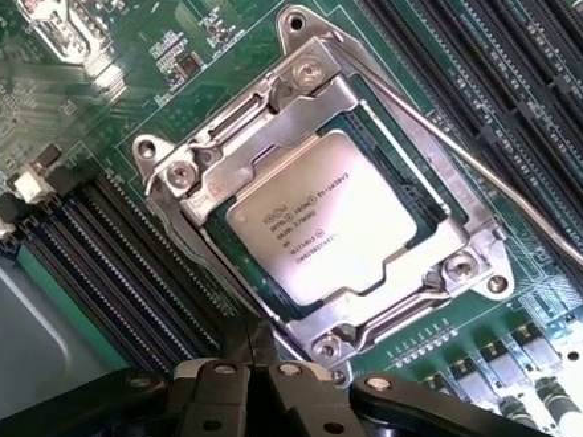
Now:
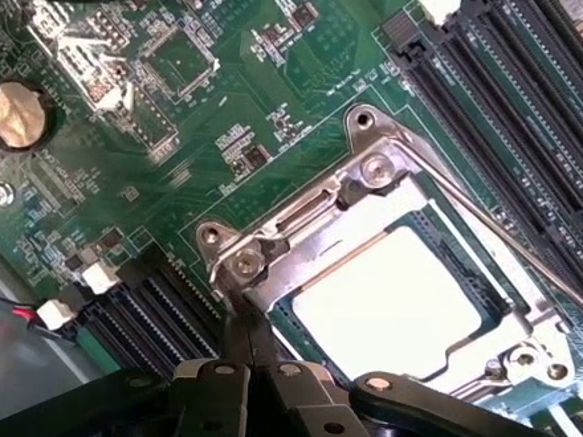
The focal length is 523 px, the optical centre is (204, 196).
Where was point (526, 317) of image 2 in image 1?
[465, 226]
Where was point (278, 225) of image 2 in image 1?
[211, 132]
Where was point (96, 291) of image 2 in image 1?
[28, 201]
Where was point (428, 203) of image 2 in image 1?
[360, 104]
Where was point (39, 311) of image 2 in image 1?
out of view
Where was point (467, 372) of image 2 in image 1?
[405, 285]
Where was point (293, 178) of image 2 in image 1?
[228, 85]
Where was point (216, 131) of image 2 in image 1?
[150, 39]
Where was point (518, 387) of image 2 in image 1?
[458, 300]
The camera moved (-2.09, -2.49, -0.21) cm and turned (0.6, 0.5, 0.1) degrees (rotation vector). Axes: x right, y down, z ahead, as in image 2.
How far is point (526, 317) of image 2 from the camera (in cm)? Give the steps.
Same point in image 1: (465, 226)
Lens distortion: small
With the camera's turn undone = (465, 226) rotated by (-0.6, -0.5, -0.1) degrees = (460, 231)
Shift in y = 231 - 317 = -86 px
Pixels from centre = 231 - 196 = 35 px
Depth = (focal length · move down - pixels from centre · move ahead) / shift = (523 · (-2.49) - 35 · (-0.21)) / (-86) = (-1302.27 - (-7.35)) / (-86) = -1294.92 / (-86) = 15.1 cm
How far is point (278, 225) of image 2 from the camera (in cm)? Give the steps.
Same point in image 1: (211, 132)
Lens distortion: small
With the camera's turn undone = (211, 132) rotated by (-0.6, -0.5, -0.1) degrees = (206, 138)
Shift in y = 138 - 225 = -87 px
Pixels from centre = 138 - 196 = -58 px
Depth = (focal length · move down - pixels from centre · move ahead) / shift = (523 · (-2.49) - (-58) · (-0.21)) / (-87) = (-1302.27 - 12.18) / (-87) = -1314.45 / (-87) = 15.1 cm
